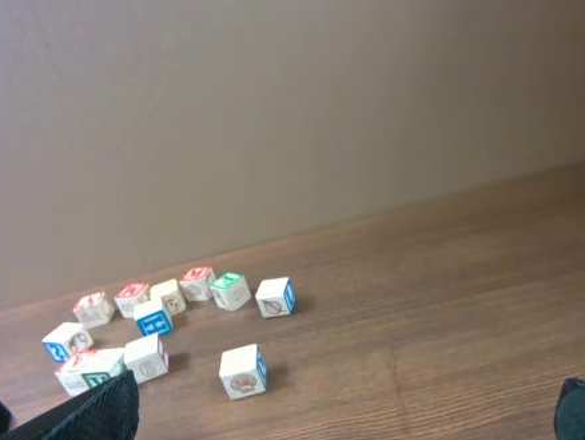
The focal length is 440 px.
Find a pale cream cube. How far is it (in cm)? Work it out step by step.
Location: (144, 359)
Edges: (138, 340), (153, 377)
Span in the image = √((153 - 138)² + (377 - 340)²) = 40 px
Actual span ≈ 3.8 cm
Depth = focal length × actual span / span in the image = 440 × 3.8 / 40 = 41.8 cm
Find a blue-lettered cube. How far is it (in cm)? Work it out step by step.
Location: (275, 293)
Edges: (256, 300), (295, 295)
Span in the image = √((295 - 256)² + (300 - 295)²) = 39 px
Actual span ≈ 4.0 cm
Depth = focal length × actual span / span in the image = 440 × 4.0 / 39 = 45.1 cm
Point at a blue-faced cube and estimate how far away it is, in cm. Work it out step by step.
Location: (154, 321)
Edges: (145, 303), (159, 334)
Span in the image = √((159 - 145)² + (334 - 303)²) = 34 px
Actual span ≈ 3.8 cm
Depth = focal length × actual span / span in the image = 440 × 3.8 / 34 = 49.2 cm
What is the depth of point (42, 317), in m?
0.57
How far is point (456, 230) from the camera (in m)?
0.54
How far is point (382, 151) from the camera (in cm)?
60.3
